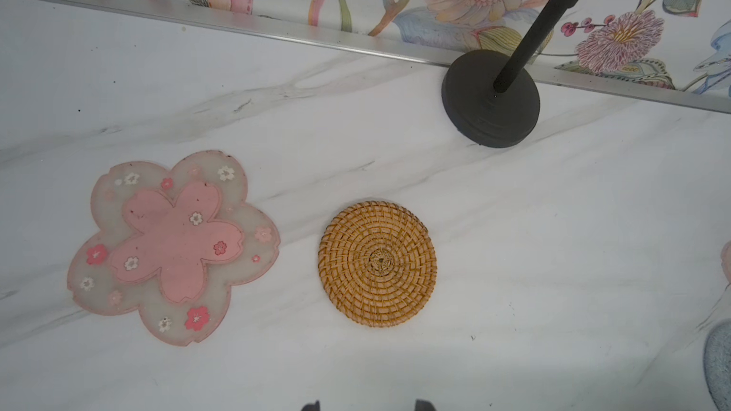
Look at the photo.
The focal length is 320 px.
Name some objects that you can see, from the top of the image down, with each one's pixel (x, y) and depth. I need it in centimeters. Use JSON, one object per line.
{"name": "pink flower-shaped placemat", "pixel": [171, 247], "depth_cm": 26.2}
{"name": "round woven wicker coaster", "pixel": [377, 260], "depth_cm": 28.6}

